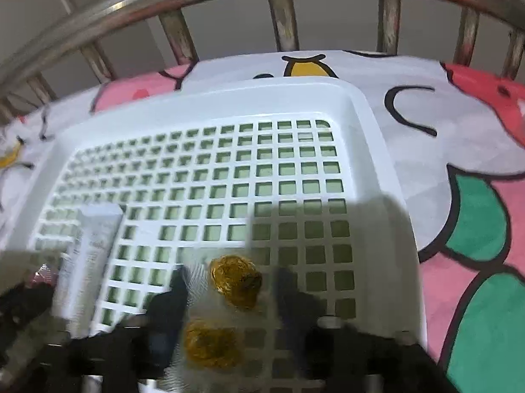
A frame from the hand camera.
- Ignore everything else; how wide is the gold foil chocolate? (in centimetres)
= 2.7
